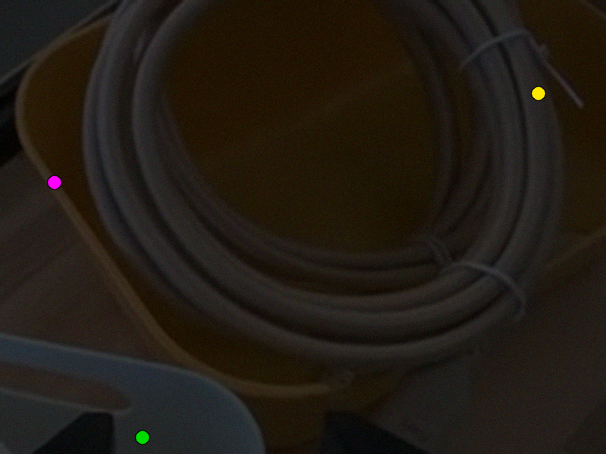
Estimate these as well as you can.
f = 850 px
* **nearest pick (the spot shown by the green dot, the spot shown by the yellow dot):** spot shown by the green dot
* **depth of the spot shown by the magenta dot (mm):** 241
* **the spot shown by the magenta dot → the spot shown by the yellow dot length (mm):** 147
